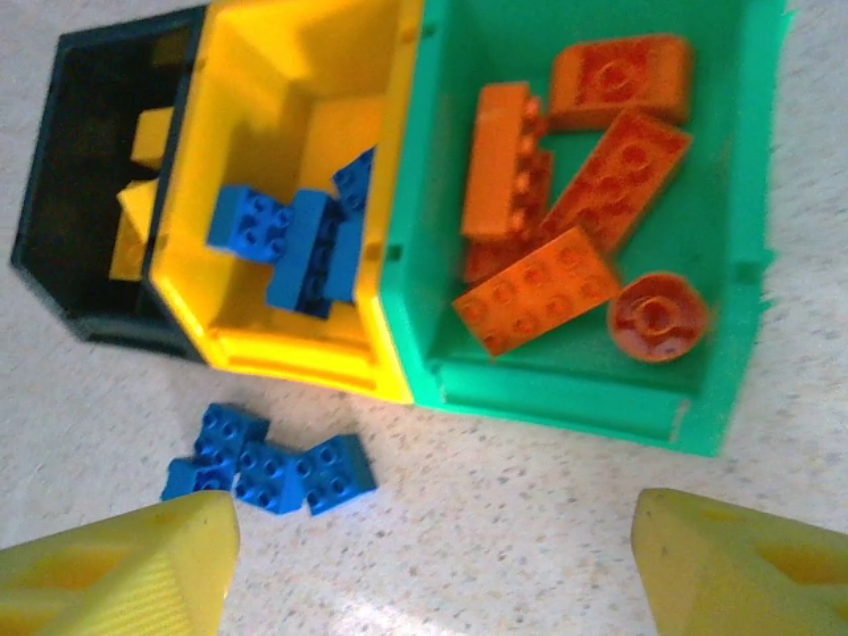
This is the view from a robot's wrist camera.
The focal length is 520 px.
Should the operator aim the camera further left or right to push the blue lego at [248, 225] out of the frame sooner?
right
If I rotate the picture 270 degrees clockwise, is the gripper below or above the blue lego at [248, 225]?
above
